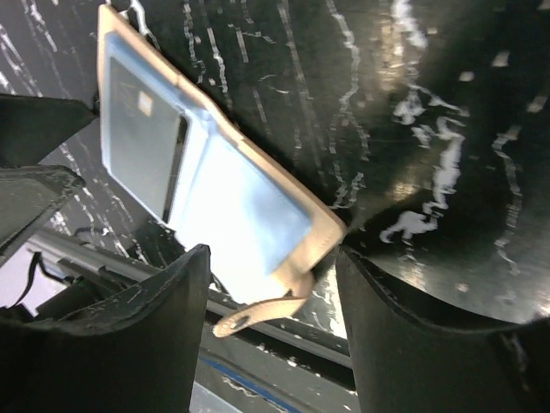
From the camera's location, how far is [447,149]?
0.103 m

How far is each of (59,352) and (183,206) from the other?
0.148 metres

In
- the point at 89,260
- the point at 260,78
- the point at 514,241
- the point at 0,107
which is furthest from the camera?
the point at 89,260

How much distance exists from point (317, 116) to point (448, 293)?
3.27 inches

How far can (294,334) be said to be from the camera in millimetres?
228

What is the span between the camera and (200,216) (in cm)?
18.9

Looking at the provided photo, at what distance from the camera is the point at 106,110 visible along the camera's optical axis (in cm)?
19.1

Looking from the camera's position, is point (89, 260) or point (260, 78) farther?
point (89, 260)

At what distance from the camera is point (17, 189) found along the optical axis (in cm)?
14.2

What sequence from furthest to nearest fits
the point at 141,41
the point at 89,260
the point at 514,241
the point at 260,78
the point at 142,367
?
the point at 89,260
the point at 141,41
the point at 260,78
the point at 514,241
the point at 142,367

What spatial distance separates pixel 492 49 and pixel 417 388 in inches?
3.24

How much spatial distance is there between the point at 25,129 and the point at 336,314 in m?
0.219

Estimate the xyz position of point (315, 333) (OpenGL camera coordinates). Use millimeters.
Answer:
(26, -80, -212)

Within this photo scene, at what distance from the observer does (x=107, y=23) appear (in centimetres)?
16.6

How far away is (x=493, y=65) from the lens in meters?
0.086

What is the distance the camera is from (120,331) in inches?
2.48

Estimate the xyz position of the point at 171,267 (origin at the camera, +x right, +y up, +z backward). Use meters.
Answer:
(-0.035, -0.021, -0.116)

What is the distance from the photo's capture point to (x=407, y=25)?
0.306 feet

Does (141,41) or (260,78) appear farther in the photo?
(141,41)

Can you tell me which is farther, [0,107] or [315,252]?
[0,107]

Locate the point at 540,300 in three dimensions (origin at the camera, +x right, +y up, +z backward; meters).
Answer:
(0.086, -0.030, -0.108)

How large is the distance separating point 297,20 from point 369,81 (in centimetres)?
3.1

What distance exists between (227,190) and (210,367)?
9.01 inches
